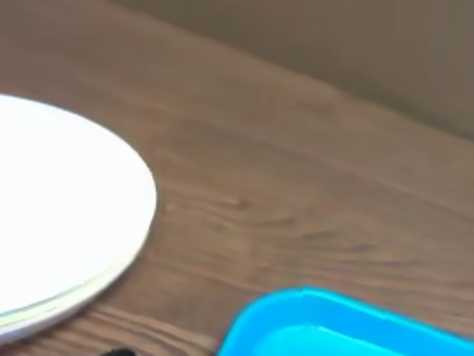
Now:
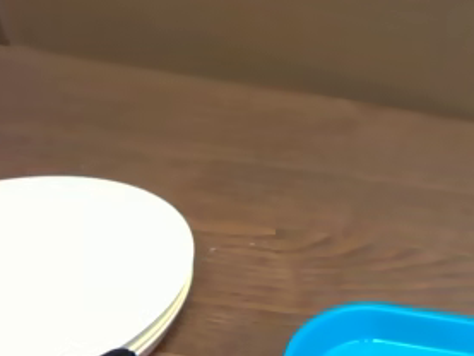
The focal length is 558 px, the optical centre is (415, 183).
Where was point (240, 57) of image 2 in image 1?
[229, 18]
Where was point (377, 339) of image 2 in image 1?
[324, 329]
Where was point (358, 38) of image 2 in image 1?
[353, 26]
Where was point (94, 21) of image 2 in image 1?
out of view
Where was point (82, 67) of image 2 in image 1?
out of view
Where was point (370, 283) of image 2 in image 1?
[325, 271]
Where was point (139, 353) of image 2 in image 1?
[79, 301]
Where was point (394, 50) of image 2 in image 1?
[386, 46]
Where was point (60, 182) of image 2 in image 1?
[22, 106]
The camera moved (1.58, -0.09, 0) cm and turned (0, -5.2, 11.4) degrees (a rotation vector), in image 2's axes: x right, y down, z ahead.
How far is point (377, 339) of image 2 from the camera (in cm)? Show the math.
Match in image 1: (324, 329)
Lens distortion: small
With the camera's turn undone = (324, 329) rotated by (0, 5.2, -11.4) degrees = (405, 338)
Disparity in x = 405 - 377 = 28 px
Pixels from centre = 405 - 415 = -10 px
Depth = (focal length * move right - pixels from centre * move ahead) / disparity = (558 * 1.58 - (-10) * 0) / 28 = (881.64 - 0) / 28 = 881.64 / 28 = 31.5 cm
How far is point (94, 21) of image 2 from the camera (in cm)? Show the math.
Match in image 1: out of view, so can't triangulate
Depth ~ 58.7 cm
